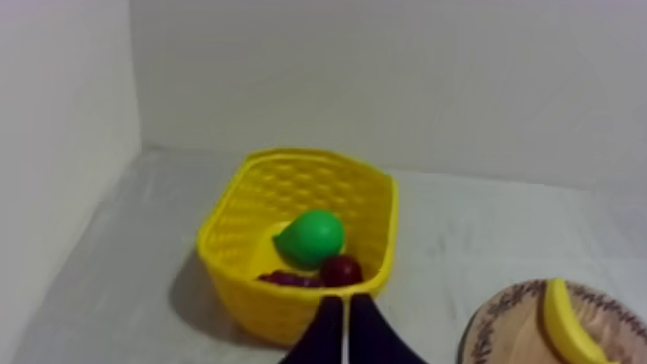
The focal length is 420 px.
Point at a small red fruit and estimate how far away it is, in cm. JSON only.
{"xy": [341, 270], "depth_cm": 45.6}
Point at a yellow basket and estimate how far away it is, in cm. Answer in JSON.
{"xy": [256, 299], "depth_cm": 35.9}
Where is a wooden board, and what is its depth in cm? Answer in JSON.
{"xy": [506, 355], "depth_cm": 41.5}
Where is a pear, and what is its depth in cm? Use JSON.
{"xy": [312, 237], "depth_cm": 49.1}
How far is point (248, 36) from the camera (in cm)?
60.8
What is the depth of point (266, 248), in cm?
53.0
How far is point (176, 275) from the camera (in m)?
0.493
